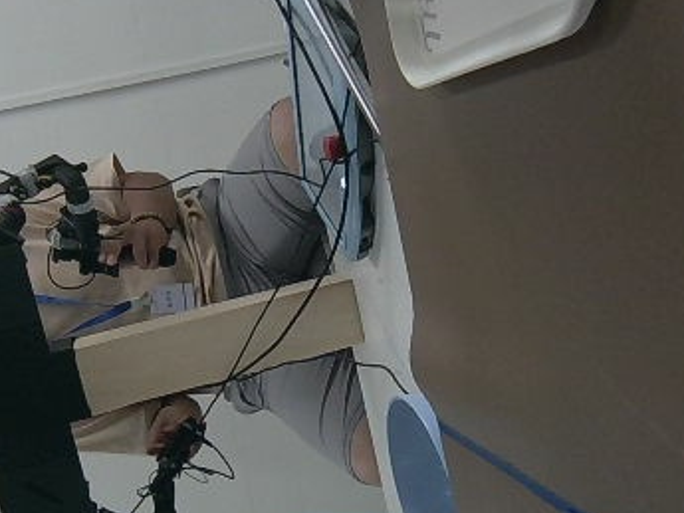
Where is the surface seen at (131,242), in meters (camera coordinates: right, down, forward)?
(-0.352, -0.024, 1.533)

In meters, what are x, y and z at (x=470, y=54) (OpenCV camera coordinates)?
(0.062, -0.098, 0.468)

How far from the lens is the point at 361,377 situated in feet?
4.44

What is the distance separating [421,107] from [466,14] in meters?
0.10

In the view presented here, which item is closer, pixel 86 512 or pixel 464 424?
pixel 464 424

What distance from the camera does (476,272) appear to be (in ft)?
1.79

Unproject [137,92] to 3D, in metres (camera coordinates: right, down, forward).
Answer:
(-0.546, -0.439, 2.482)

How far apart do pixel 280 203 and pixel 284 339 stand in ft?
0.94

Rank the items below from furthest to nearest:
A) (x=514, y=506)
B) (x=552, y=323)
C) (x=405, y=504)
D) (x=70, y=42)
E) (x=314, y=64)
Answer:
1. (x=70, y=42)
2. (x=314, y=64)
3. (x=405, y=504)
4. (x=514, y=506)
5. (x=552, y=323)

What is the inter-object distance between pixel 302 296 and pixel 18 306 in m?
0.38

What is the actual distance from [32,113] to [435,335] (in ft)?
6.65

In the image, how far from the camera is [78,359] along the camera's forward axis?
1198mm

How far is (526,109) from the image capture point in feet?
1.45

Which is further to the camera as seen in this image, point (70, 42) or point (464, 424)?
point (70, 42)

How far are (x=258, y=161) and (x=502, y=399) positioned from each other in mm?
939

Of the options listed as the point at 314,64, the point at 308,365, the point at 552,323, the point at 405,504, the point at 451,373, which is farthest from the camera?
the point at 308,365

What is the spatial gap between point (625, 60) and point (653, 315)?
0.326 feet

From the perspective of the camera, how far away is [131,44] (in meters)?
2.48

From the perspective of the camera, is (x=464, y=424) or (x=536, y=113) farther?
(x=464, y=424)

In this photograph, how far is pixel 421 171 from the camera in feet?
1.96

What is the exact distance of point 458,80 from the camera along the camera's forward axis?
1.677ft

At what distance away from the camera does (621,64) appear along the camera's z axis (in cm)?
36.1

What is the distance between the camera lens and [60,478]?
1198 mm
